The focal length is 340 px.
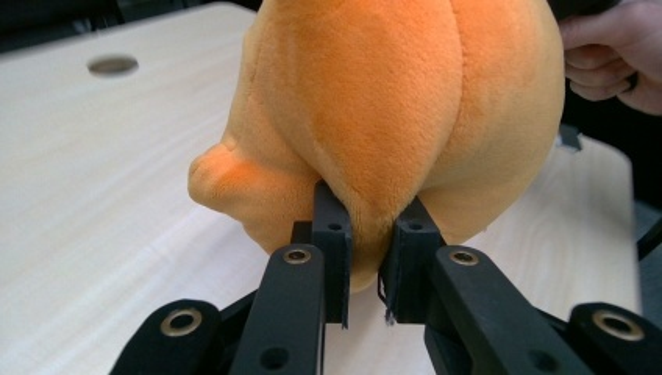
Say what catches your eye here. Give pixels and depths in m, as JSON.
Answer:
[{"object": "plush toy", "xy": [391, 117], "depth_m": 0.077}]

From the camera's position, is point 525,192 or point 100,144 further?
point 525,192

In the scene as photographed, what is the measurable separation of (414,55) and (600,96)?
0.256m

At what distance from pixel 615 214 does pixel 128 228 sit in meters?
0.392

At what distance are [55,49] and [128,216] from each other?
0.972 ft

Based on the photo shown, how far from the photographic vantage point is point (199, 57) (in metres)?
0.414

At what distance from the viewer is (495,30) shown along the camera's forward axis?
0.083 meters

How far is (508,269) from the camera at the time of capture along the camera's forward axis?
9.41 inches

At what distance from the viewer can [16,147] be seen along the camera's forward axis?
0.876 feet

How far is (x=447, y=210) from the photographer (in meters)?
0.119

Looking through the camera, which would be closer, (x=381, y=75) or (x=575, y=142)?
(x=381, y=75)

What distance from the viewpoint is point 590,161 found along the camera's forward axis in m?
0.351

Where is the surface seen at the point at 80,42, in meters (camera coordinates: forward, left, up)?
(0.405, 0.302, 0.174)

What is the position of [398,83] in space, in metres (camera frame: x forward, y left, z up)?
(0.074, -0.015, 0.023)

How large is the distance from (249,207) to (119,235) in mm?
166

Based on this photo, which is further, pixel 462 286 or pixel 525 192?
pixel 525 192

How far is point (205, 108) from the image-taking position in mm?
336

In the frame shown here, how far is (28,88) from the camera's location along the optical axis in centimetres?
32.7
